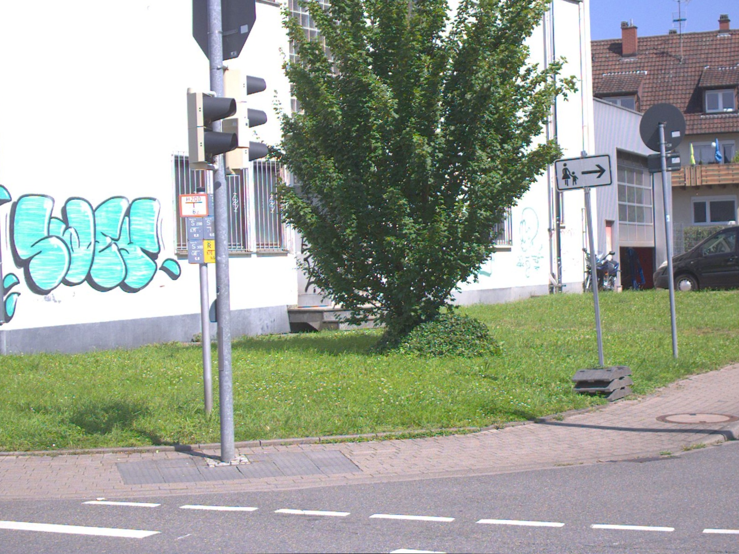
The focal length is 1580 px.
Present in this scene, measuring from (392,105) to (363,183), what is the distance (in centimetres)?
135

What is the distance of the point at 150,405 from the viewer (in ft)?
47.8

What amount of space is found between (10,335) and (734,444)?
10.7 meters

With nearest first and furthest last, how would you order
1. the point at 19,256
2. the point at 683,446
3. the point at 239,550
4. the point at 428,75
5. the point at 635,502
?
1. the point at 239,550
2. the point at 635,502
3. the point at 683,446
4. the point at 428,75
5. the point at 19,256

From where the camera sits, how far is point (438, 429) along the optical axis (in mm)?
13828

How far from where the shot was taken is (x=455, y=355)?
61.8 feet

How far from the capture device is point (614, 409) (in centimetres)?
1515

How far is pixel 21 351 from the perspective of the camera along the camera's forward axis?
69.2ft

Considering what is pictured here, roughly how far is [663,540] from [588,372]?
8216mm

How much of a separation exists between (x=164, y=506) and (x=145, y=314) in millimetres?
12819

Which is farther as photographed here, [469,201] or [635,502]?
[469,201]

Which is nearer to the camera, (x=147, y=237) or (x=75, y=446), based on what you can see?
(x=75, y=446)

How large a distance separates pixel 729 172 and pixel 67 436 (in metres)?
69.7

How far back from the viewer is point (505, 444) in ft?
44.4

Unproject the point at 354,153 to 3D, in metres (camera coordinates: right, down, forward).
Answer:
(-0.18, -1.51, 19.48)

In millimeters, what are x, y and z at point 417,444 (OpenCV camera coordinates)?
(406, 1405, 13371)

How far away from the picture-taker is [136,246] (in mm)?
23318

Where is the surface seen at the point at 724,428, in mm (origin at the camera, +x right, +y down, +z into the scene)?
(3145, 1332, 14041)

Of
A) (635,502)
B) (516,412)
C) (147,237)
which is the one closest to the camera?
(635,502)

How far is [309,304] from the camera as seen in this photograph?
27183 mm

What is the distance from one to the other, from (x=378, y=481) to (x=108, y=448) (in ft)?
8.49

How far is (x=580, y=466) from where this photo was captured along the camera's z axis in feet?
41.0

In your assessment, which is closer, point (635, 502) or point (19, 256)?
point (635, 502)
